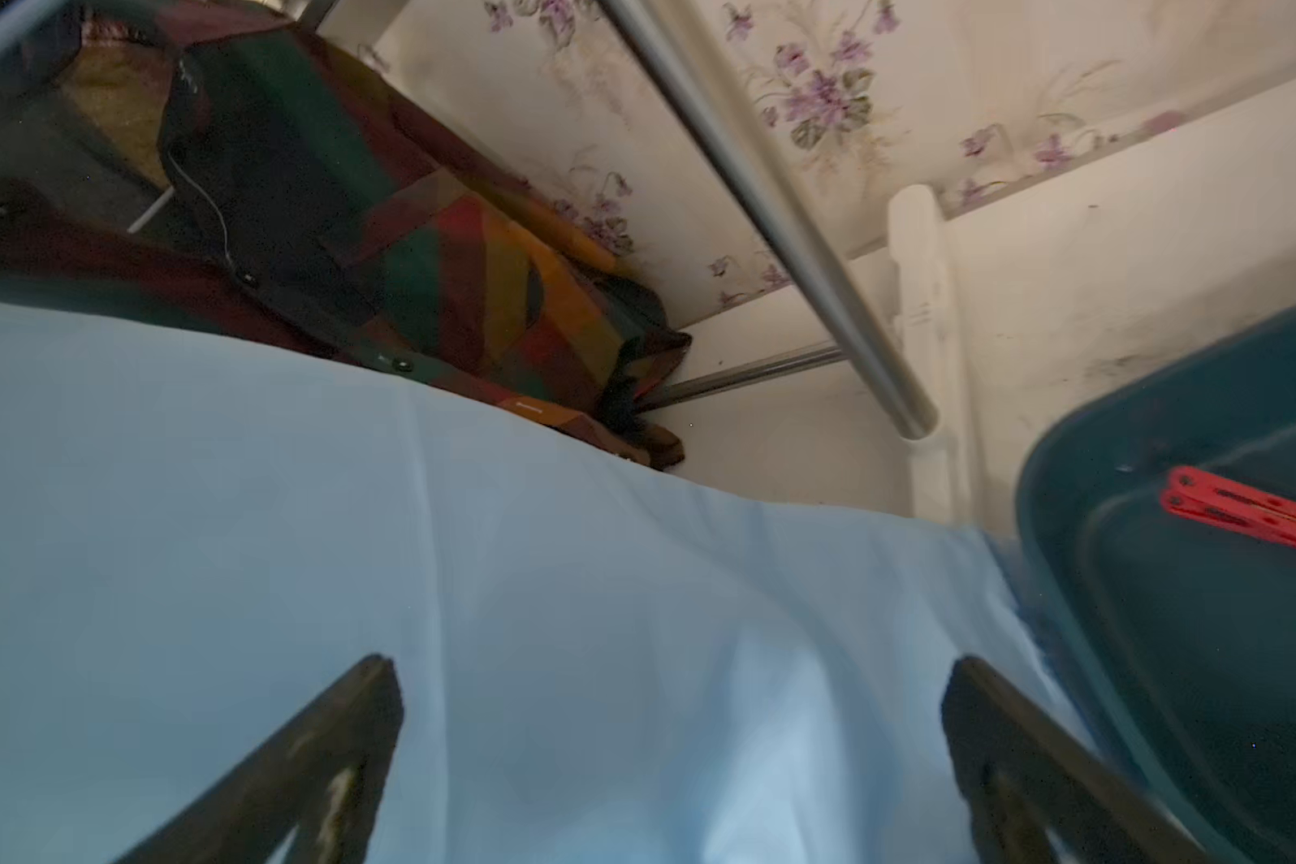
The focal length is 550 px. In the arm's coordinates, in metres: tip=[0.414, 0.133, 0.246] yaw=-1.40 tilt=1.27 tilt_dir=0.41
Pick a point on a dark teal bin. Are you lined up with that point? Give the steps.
Dark teal bin: at (1257, 657)
Spot straight below the gripper: (997, 813)
Gap right in the image ≈ 0.109 m
Gap up in the image ≈ 0.042 m
Image right, in the arm's axes = (cos(yaw), sin(yaw)) = (cos(-1.40), sin(-1.40)) = (0.170, -0.985)
Image up, in the arm's axes = (-sin(yaw), cos(yaw)) = (0.985, 0.170)
Move = gap right × image right + gap up × image up = 0.109 × (0.170, -0.985) + 0.042 × (0.985, 0.170) = (0.060, -0.100) m
Target = tip + move = (0.414, 0.133) + (0.060, -0.100) = (0.474, 0.033) m
Length of the move = √(0.060² + (-0.100)²) = 0.117 m
Lined up (within 0.02 m)? 0.117 ≥ 0.02, so no
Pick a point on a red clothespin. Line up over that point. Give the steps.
Red clothespin: at (1203, 498)
Spot straight below the gripper: (997, 813)
Gap right in the image ≈ 0.120 m
Gap up in the image ≈ 0.094 m
Image right, in the arm's axes = (cos(yaw), sin(yaw)) = (cos(-1.40), sin(-1.40)) = (0.170, -0.985)
Image up, in the arm's axes = (-sin(yaw), cos(yaw)) = (0.985, 0.170)
Move = gap right × image right + gap up × image up = 0.120 × (0.170, -0.985) + 0.094 × (0.985, 0.170) = (0.113, -0.102) m
Target = tip + move = (0.414, 0.133) + (0.113, -0.102) = (0.527, 0.031) m
Length of the move = √(0.113² + (-0.102)²) = 0.152 m
Lined up to begin with (within 0.02 m)? 0.152 ≥ 0.02, so no
